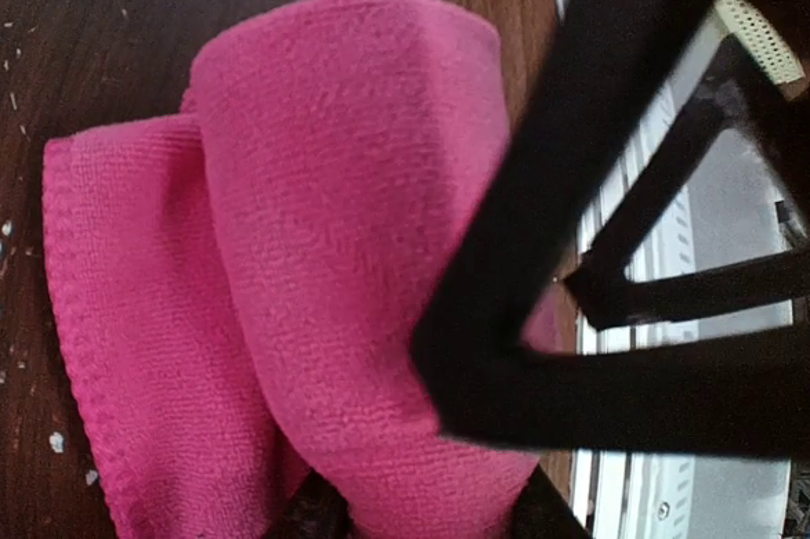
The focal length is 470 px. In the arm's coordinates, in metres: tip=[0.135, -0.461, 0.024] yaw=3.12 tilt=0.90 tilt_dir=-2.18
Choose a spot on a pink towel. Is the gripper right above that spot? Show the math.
Pink towel: at (249, 245)
Going straight down, the gripper lands at: (377, 447)
Gap right in the image ≈ -0.045 m
Gap up in the image ≈ 0.039 m
Image right, in the arm's axes = (cos(yaw), sin(yaw)) = (cos(3.12), sin(3.12)) = (-1.000, 0.022)
Image up, in the arm's axes = (-sin(yaw), cos(yaw)) = (-0.022, -1.000)
Move = gap right · image right + gap up · image up = -0.045 · (-1.000, 0.022) + 0.039 · (-0.022, -1.000) = (0.044, -0.040) m
New position = tip + move = (0.135, -0.461) + (0.044, -0.040) = (0.179, -0.501) m
Length of the move = √(0.044² + (-0.040)²) = 0.059 m
Lined up (within 0.02 m)? 0.059 ≥ 0.02, so no
